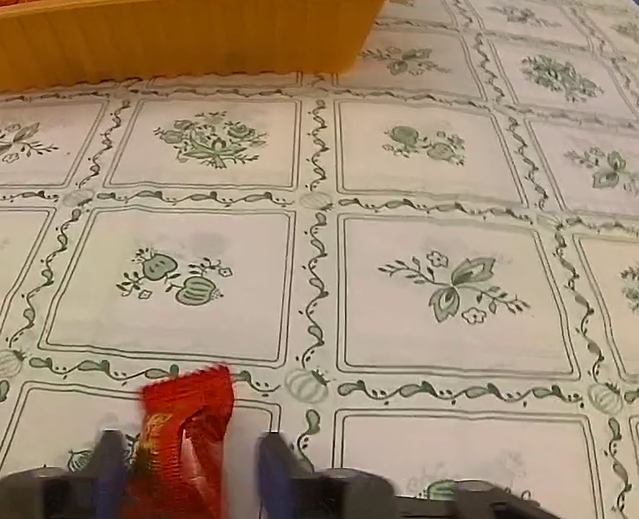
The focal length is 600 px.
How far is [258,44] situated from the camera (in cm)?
29.9

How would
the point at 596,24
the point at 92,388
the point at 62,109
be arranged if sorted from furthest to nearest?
the point at 596,24 > the point at 62,109 > the point at 92,388

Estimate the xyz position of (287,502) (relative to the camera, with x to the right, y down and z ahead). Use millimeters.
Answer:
(-4, 39, 95)

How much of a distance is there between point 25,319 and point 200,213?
8.0 cm

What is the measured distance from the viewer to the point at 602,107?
323 mm

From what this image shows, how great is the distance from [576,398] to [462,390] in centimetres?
4.1

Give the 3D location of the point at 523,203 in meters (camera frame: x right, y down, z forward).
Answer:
(0.089, -0.025, 0.255)

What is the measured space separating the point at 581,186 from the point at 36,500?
261 mm

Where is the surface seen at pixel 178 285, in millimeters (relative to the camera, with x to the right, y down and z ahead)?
(-49, 9, 211)

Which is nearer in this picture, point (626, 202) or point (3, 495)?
point (3, 495)

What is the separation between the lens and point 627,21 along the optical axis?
0.422 m

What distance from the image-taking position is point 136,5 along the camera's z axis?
0.264 meters

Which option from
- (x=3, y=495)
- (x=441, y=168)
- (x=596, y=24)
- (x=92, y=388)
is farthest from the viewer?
(x=596, y=24)

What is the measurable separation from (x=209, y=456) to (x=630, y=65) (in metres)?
0.375

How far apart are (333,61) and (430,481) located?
225mm

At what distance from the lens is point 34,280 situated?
0.209 metres

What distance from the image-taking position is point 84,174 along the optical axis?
256mm

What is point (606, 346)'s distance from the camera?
0.203 m

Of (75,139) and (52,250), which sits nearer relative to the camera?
(52,250)

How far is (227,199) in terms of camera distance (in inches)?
9.65

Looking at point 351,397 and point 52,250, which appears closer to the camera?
point 351,397

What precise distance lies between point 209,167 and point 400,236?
3.44 inches

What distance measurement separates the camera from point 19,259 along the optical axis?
8.53 inches
